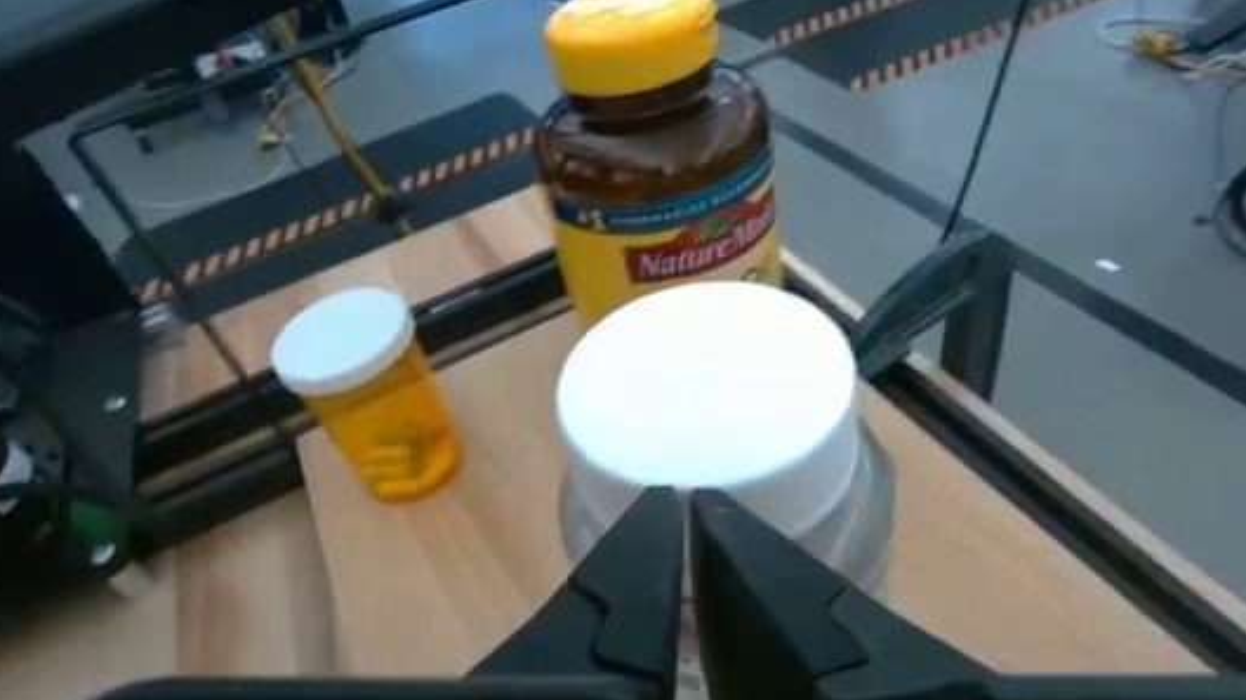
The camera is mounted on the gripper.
### If the robot clears objects from left to right in the image, which does it pick first, the white cap located at (705,387) or the small orange vial located at (349,359)?
the small orange vial

### From the camera's view, the space between the small orange vial located at (349,359) and the amber yellow-capped bottle located at (653,142) lies on which side of the amber yellow-capped bottle located at (653,142), right or left?
left

### To bring the camera into contact with one of the white cap located at (705,387) or the amber yellow-capped bottle located at (653,142), which needs less travel?
the white cap

### If both were the same real size, which would look bigger in the photo: the white cap located at (705,387) or the amber yellow-capped bottle located at (653,142)?
the white cap

### Sweeping a ruler's edge bottom-to-top across the picture, which object does it meet first, the amber yellow-capped bottle located at (653,142) or the white cap located at (705,387)?
the white cap

